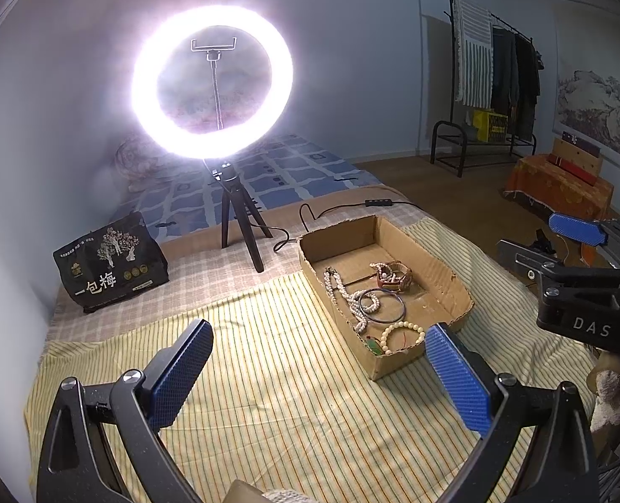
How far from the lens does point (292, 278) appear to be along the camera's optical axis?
0.45 meters

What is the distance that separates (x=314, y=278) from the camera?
378 millimetres

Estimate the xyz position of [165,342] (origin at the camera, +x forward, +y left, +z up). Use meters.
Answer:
(0.346, 0.227, -0.143)

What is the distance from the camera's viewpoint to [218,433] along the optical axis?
0.24 metres

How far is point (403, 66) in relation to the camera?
5.118 ft

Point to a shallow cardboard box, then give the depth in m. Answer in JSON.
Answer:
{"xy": [442, 274], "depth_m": 0.356}

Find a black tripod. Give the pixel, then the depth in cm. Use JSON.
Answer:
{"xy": [246, 231], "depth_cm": 46.9}

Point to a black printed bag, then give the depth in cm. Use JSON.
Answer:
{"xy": [111, 263], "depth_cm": 40.0}

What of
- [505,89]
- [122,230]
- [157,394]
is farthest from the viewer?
[505,89]

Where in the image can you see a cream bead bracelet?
(402, 335)

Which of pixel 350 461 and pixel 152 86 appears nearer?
pixel 350 461

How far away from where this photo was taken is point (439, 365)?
8.8cm

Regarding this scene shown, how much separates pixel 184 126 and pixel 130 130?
894 mm

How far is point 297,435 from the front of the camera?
23.8 centimetres

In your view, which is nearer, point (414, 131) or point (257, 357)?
point (257, 357)

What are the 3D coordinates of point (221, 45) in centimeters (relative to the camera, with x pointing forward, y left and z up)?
(27.9, 13.4, 30.6)

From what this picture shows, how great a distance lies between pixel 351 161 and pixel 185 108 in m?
1.74

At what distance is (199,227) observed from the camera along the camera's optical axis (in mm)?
654

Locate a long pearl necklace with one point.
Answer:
[347,297]

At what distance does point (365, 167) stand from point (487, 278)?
1.60 metres

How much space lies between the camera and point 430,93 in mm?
1753

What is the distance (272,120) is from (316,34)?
148.9 centimetres

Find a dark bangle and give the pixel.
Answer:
(389, 308)
